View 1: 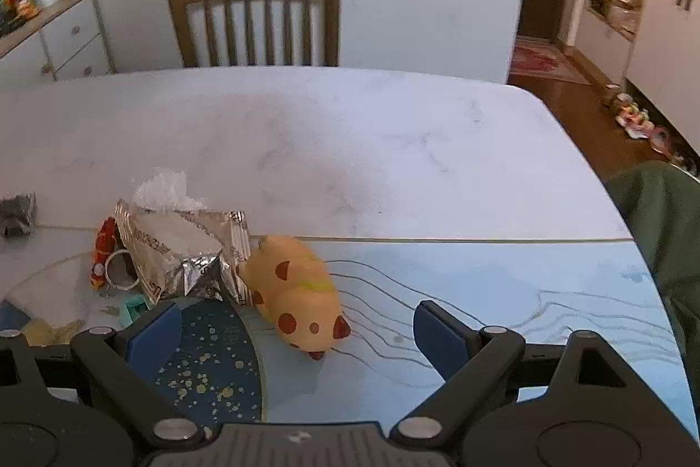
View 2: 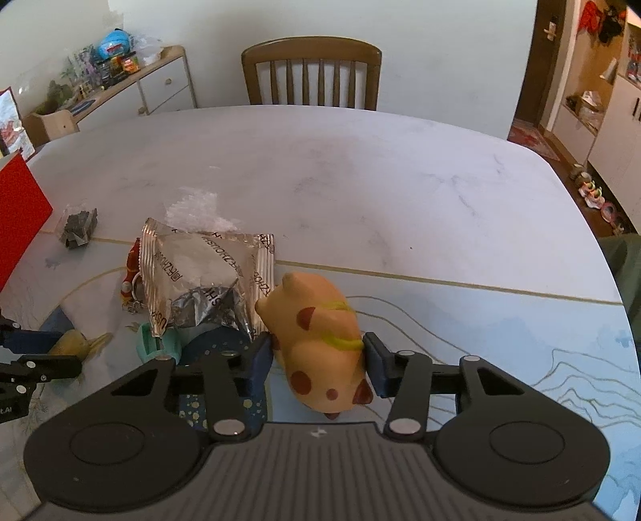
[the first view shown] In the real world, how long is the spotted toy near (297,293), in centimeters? The actual length of the spotted toy near (297,293) is close to 7.0 cm.
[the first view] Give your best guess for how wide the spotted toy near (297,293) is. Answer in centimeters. The spotted toy near (297,293) measures 4.5 cm across.
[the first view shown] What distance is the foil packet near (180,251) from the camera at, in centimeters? The z-distance from the camera to the foil packet near (180,251) is 24.4 cm.
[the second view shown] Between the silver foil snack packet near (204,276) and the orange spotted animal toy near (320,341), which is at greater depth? Given the silver foil snack packet near (204,276) and the orange spotted animal toy near (320,341), the farther one from the lens is the silver foil snack packet.
